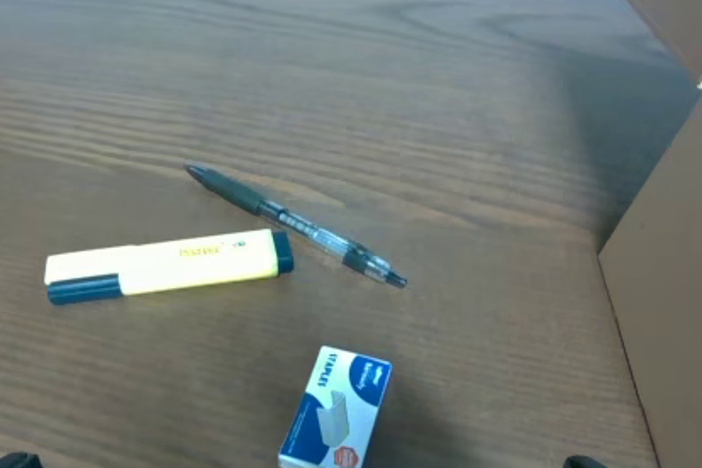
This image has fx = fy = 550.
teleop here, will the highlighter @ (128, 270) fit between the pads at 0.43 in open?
no

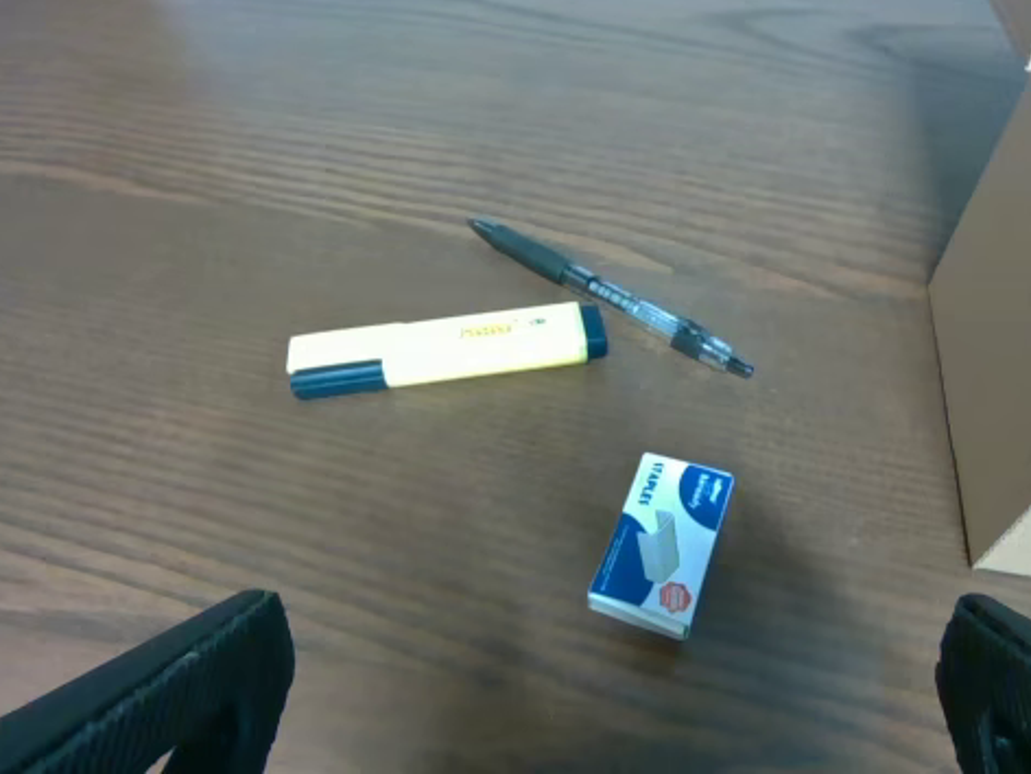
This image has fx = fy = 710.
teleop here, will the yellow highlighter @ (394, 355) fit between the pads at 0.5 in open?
no

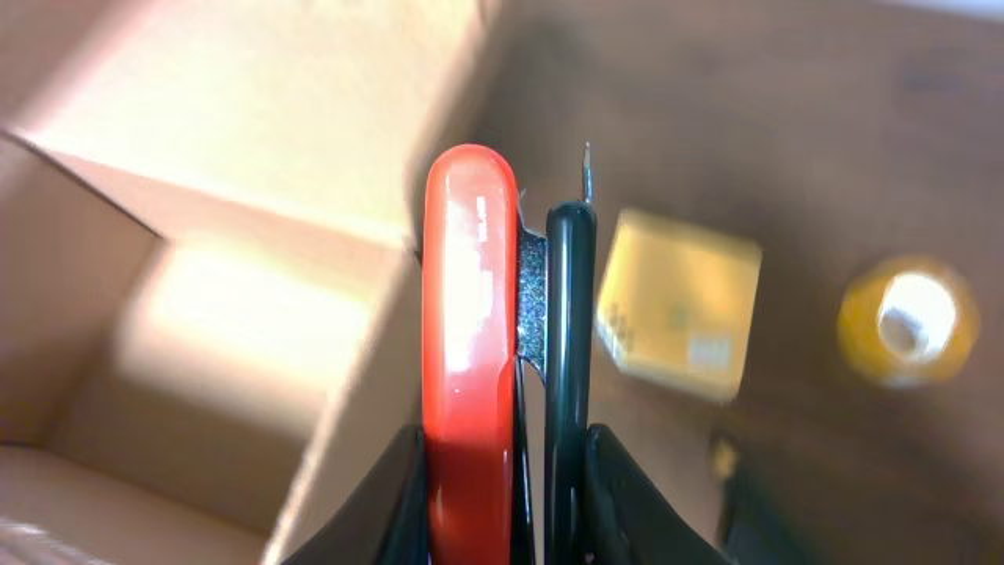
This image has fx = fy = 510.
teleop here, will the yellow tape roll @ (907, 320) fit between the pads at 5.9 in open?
yes

